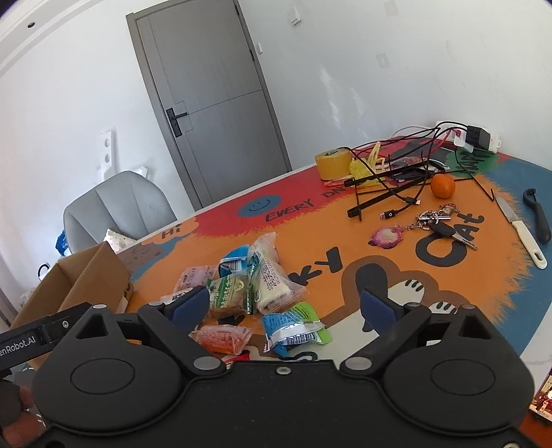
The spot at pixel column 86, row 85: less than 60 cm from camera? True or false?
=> False.
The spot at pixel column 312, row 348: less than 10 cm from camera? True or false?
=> False.
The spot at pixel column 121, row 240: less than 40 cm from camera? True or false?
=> False.
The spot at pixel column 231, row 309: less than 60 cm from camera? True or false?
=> True.
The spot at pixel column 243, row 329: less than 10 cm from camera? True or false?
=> False.
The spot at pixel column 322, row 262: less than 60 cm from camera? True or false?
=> True.
